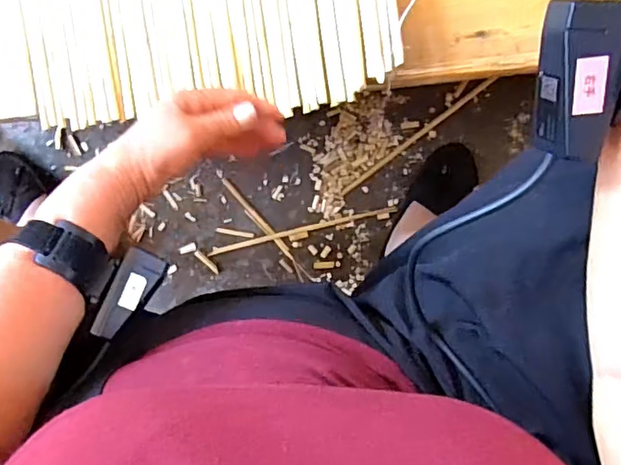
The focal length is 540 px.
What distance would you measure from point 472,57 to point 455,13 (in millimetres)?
43

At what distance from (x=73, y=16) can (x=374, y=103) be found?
1.315 feet

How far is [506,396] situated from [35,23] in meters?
0.507

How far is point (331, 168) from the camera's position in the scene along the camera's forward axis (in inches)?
29.46

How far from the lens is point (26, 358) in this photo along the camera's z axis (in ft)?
1.112

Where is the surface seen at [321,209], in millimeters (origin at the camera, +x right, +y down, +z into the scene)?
(14, -32, 752)

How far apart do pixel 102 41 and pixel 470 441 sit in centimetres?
44.8

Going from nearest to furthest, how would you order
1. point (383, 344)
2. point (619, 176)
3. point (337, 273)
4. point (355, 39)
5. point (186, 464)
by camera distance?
point (186, 464), point (619, 176), point (383, 344), point (355, 39), point (337, 273)

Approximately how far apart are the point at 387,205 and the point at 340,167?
0.274 ft

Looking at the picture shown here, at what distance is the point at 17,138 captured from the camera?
74.0 centimetres

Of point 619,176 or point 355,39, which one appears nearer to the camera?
point 619,176

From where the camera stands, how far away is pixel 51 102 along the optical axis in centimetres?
49.4

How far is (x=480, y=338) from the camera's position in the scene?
14.67 inches

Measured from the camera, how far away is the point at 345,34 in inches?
18.51

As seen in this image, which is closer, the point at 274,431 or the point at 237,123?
the point at 274,431

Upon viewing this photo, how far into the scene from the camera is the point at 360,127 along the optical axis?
744 millimetres

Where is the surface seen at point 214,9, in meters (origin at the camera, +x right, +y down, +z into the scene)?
(-0.088, -0.204, 0.486)

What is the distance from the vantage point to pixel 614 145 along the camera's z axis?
0.900 ft

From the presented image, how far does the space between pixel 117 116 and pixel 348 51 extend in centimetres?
22.0

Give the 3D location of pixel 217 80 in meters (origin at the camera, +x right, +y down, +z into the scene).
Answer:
(-0.086, -0.140, 0.491)

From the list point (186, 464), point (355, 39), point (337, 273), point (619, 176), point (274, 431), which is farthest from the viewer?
point (337, 273)

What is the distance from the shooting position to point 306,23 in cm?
47.9
